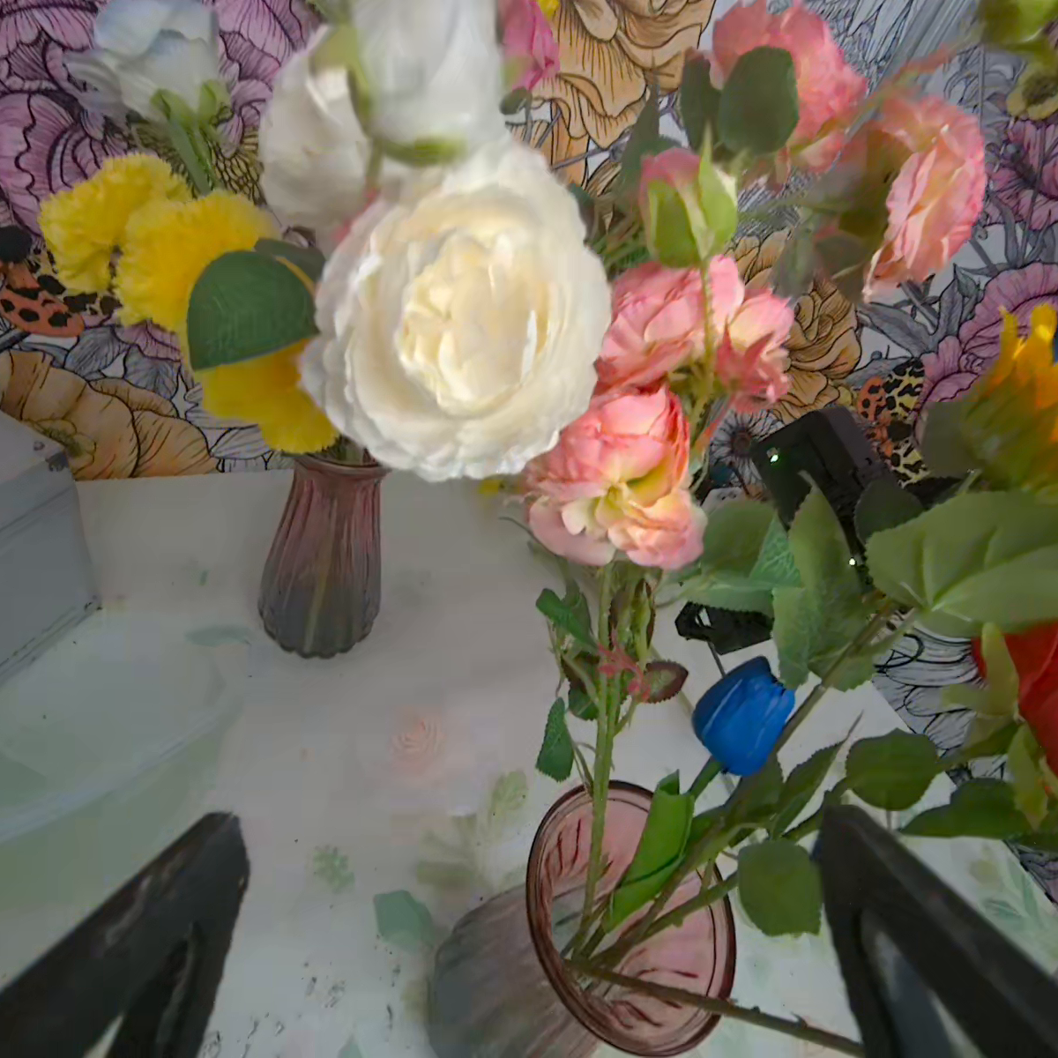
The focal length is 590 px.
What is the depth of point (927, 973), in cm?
7.2
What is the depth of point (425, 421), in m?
0.14
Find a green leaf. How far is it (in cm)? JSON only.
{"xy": [775, 868], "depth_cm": 23.2}
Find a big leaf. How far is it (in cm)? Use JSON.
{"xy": [251, 299], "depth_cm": 17.7}
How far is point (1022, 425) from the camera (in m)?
0.18
